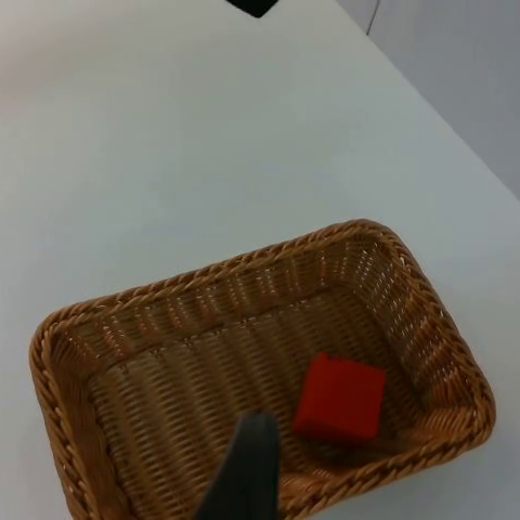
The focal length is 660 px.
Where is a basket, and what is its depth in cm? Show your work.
Location: (223, 271)
Opposite edges: (53, 453), (457, 329)
Apparent size = √((457 − 53)² + (453 − 329)²) = 423 px
Physical size ≈ 29.6 cm
Distance = focal length × physical size / apparent size = 660 × 29.6 / 423 = 46.2 cm
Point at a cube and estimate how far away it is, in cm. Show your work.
Location: (336, 399)
Opposite edges: (331, 442), (353, 361)
Apparent size = √((353 − 331)² + (442 − 361)²) = 84 px
Physical size ≈ 5.9 cm
Distance = focal length × physical size / apparent size = 660 × 5.9 / 84 = 46.4 cm
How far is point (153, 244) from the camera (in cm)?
56.9
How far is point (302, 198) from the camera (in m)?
0.612
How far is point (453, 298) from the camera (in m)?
0.582
